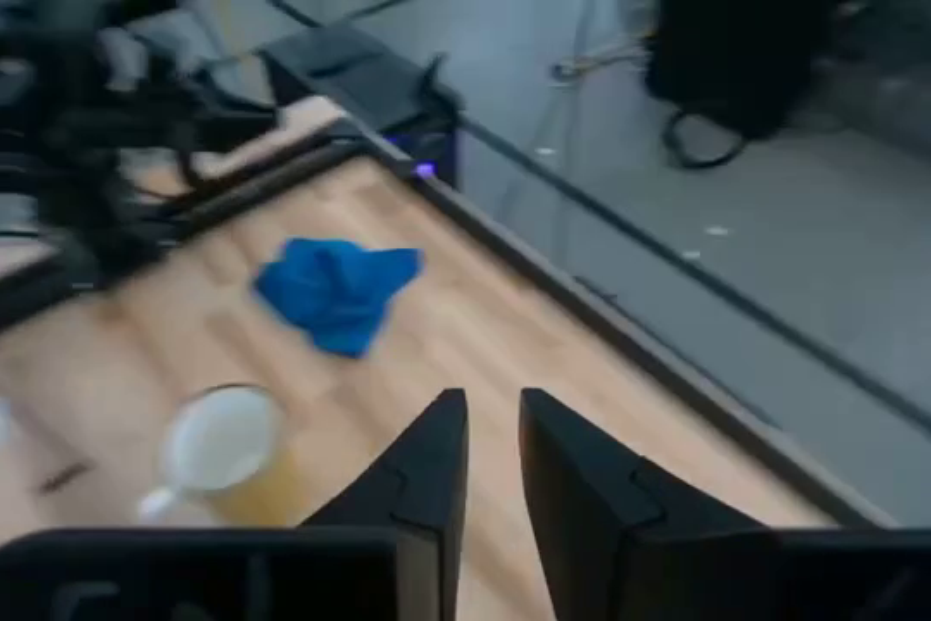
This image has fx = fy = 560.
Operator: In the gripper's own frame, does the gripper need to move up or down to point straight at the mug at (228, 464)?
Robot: For pointing at the mug at (228, 464), the required vertical shift in the gripper's own frame is down.
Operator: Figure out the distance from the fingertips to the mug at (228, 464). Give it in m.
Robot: The mug at (228, 464) is located 0.378 meters from the end effector's fingertips.
